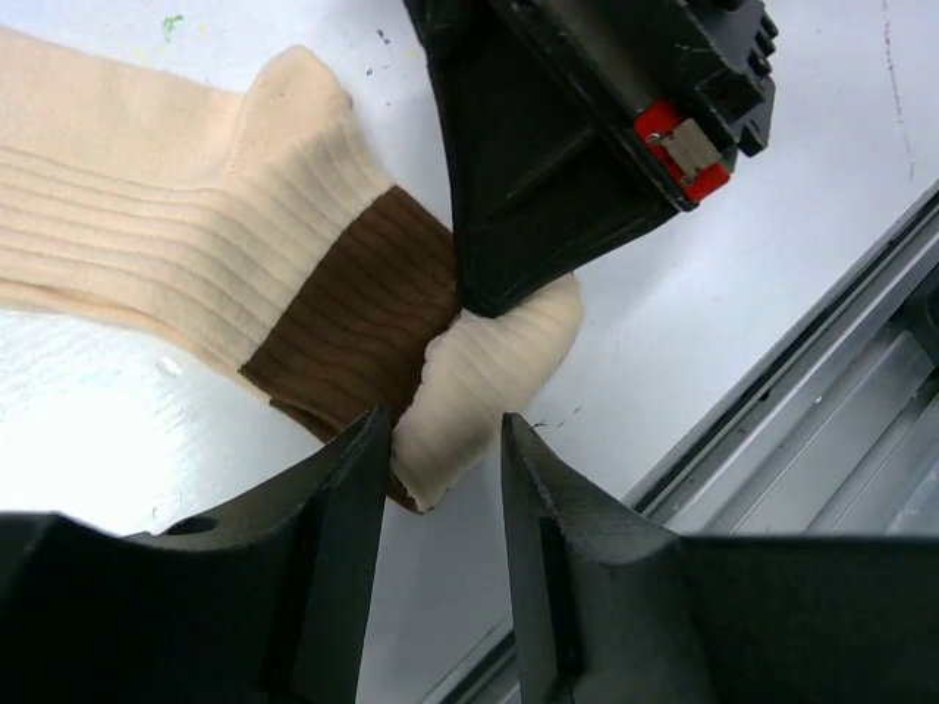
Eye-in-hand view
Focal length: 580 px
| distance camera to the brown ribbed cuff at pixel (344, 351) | 6.7 inches |
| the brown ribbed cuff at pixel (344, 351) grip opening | 1.7 inches |
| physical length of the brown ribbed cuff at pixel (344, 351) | 3.0 inches |
